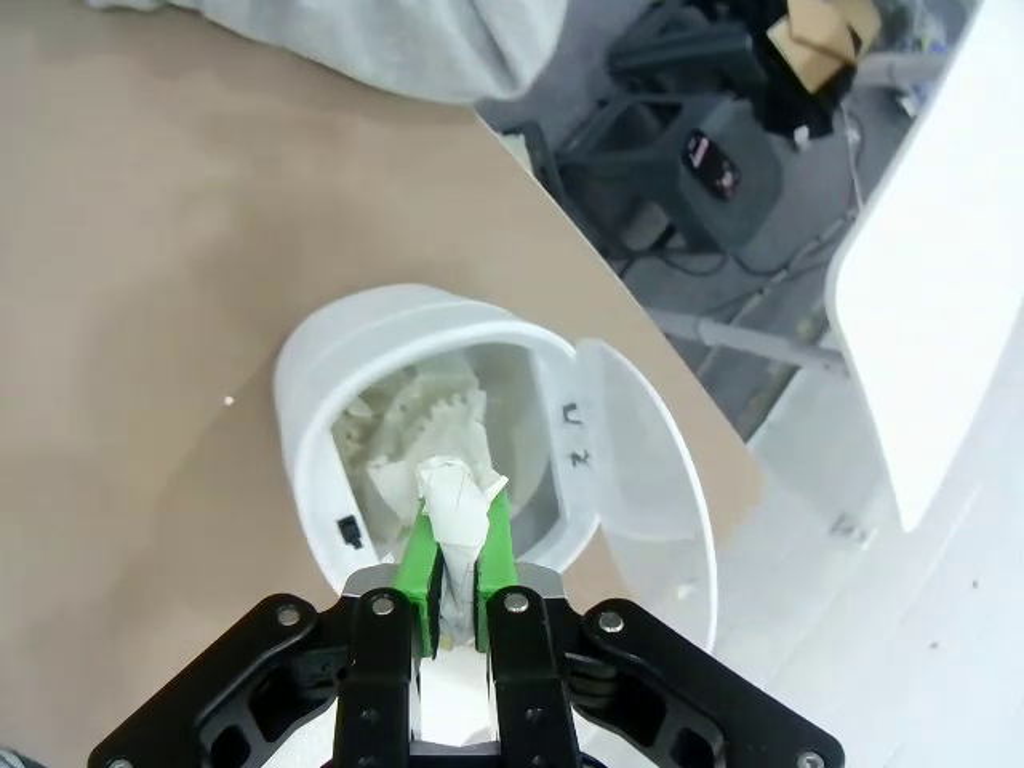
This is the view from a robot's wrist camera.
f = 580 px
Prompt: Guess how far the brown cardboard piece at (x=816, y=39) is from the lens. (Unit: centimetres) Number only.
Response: 91.3

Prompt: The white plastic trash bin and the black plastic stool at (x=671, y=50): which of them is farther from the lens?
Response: black plastic stool

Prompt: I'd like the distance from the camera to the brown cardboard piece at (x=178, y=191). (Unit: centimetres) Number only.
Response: 25.9

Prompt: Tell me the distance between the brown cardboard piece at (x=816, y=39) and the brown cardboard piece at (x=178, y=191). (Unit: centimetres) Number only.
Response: 120.3

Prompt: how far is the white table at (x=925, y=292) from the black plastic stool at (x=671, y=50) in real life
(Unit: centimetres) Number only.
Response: 80.9

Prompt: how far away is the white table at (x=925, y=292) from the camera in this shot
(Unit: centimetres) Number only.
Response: 61.4

